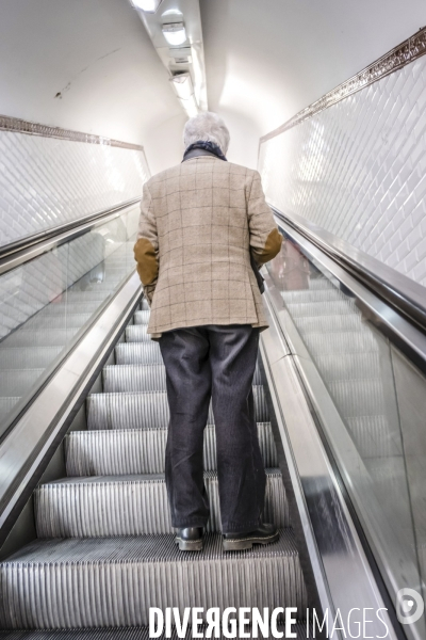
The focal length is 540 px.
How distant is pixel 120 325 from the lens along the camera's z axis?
4.03 metres

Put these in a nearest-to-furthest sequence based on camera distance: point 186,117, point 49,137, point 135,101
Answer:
point 49,137 → point 135,101 → point 186,117

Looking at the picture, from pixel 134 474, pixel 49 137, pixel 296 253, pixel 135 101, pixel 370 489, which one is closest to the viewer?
pixel 370 489

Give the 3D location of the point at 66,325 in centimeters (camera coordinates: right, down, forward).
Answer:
(-87, 3, 322)

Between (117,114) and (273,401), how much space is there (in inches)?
266

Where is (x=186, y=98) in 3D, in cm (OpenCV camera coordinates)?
(-42, -357, 874)

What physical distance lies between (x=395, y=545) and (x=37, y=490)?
1.40 m

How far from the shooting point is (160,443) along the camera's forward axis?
2508 mm

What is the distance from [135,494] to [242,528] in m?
0.49

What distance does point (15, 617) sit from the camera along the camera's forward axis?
169 cm

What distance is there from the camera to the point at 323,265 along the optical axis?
90.1 inches

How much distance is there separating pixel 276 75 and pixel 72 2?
9.46ft

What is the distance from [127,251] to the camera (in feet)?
17.3

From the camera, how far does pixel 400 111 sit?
3572mm

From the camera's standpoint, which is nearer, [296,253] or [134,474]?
[134,474]

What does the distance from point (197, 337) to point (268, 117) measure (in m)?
7.78

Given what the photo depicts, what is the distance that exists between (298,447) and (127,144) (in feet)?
28.4

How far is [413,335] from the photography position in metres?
1.15

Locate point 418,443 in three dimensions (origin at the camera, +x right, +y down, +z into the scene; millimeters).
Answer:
(430, 258, 1136)

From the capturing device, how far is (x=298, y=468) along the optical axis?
1968 millimetres

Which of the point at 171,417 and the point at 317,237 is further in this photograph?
the point at 317,237

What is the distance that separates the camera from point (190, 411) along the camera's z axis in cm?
192

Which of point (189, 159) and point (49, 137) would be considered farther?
point (49, 137)
